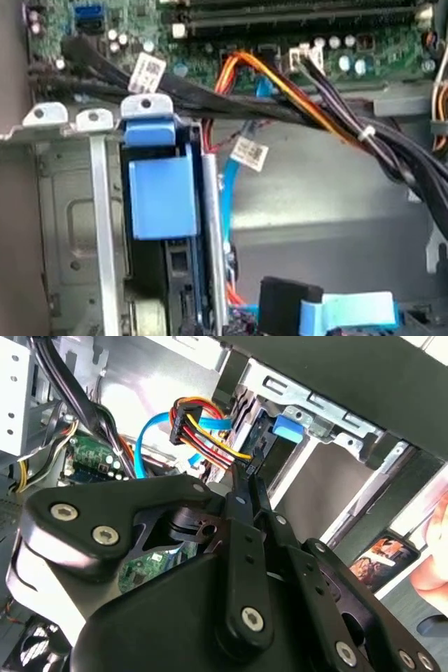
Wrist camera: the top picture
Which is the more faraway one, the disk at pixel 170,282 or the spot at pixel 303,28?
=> spot at pixel 303,28
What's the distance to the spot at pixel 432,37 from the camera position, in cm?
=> 31.5
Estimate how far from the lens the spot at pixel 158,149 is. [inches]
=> 7.1
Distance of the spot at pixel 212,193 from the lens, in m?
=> 0.190
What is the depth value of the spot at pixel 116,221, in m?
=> 0.187
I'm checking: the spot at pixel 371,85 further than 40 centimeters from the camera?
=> Nope
